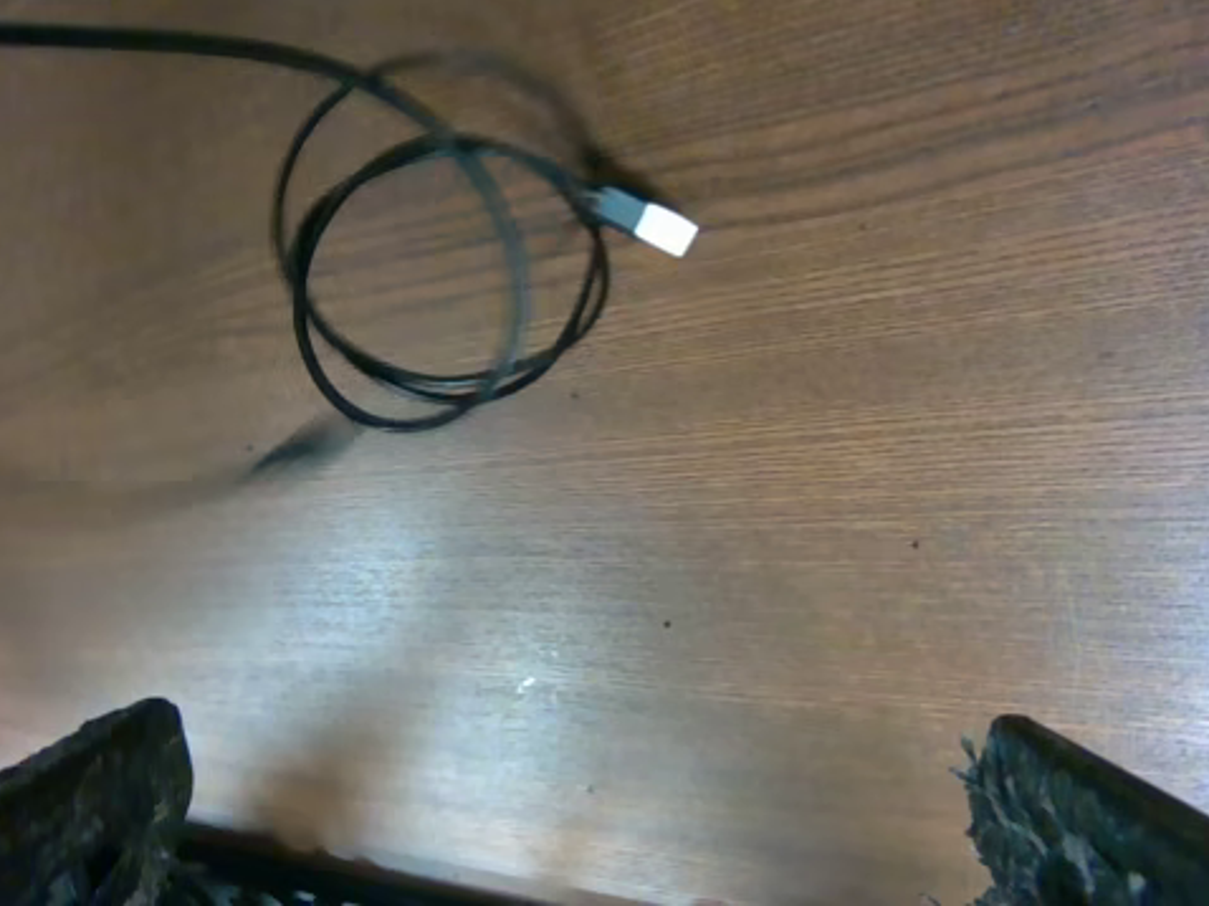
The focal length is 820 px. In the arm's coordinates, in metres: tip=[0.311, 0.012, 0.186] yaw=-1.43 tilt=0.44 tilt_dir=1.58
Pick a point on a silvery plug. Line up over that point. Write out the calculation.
Silvery plug: at (661, 229)
Spot straight below the gripper: (854, 356)
Gap right in the image ~ -0.066 m
Gap up in the image ~ 0.037 m
Image right, in the arm's axes = (cos(yaw), sin(yaw)) = (cos(-1.43), sin(-1.43)) = (0.140, -0.990)
Image up, in the arm's axes = (-sin(yaw), cos(yaw)) = (0.990, 0.140)
Move = gap right * image right + gap up * image up = -0.066 * (0.140, -0.990) + 0.037 * (0.990, 0.140) = (0.027, 0.071) m
New position = tip + move = (0.311, 0.012) + (0.027, 0.071) = (0.338, 0.083) m
Length of the move = sqrt(0.027**2 + 0.071**2) = 0.076 m
Lined up to begin with (within 0.02 m)? 0.076 >= 0.02, so no
